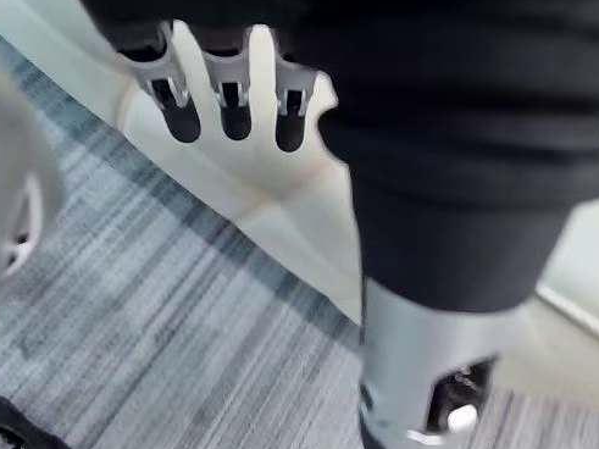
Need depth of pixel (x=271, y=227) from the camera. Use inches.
16.7
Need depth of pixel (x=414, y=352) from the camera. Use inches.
2.7
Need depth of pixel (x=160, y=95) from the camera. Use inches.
5.6
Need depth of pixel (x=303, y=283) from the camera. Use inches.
26.3
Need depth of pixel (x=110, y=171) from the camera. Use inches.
22.3
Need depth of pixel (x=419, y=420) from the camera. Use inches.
3.1
